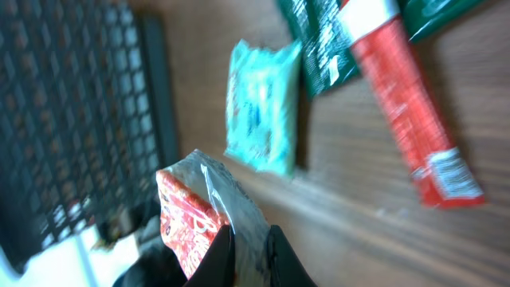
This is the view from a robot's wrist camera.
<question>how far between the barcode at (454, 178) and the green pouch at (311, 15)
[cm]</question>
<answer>about 14.5 centimeters</answer>
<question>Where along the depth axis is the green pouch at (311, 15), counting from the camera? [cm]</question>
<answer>about 19.2 centimeters</answer>
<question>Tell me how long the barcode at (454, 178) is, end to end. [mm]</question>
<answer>about 32 millimeters</answer>
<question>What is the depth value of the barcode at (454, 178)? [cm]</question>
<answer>about 15.1 centimeters</answer>
